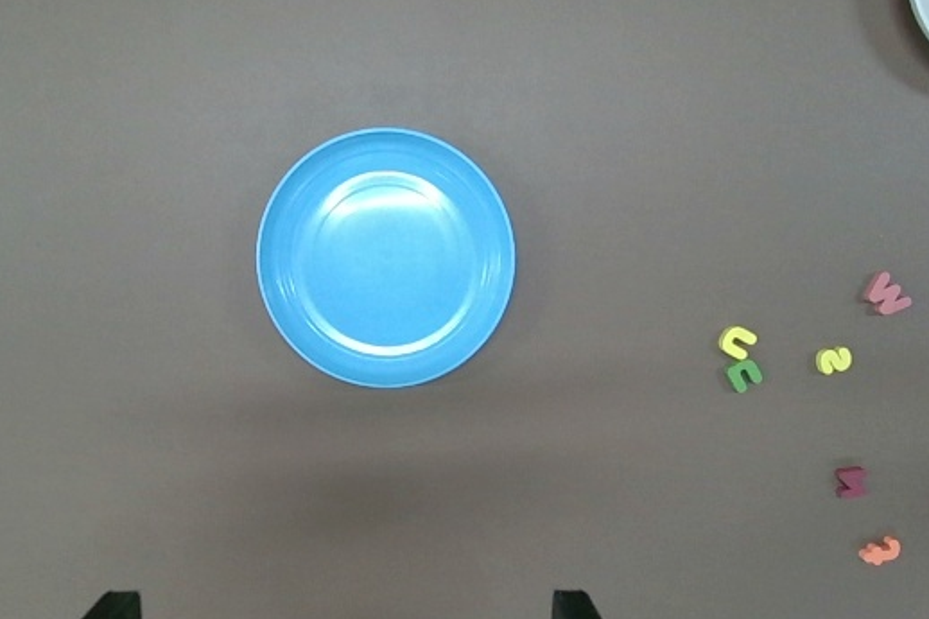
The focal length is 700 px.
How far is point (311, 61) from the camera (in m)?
0.53
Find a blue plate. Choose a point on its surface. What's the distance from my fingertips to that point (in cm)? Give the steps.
Where the fingertips would meet: at (349, 606), depth ~ 16.4 cm
Blue plate: at (384, 246), depth ~ 54.6 cm
Forward = object depth - fingertip depth = 54.6 - 16.4 = 38.2 cm
Right of the fingertips ~ 0.4 cm
Down from the fingertips ~ -13.8 cm
Total distance = sqrt(forward**2 + right**2 + down**2) = sqrt(38.2**2 + 0.4**2 + (-13.8)**2) = 40.6 cm
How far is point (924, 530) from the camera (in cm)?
58.4
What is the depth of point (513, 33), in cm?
52.8
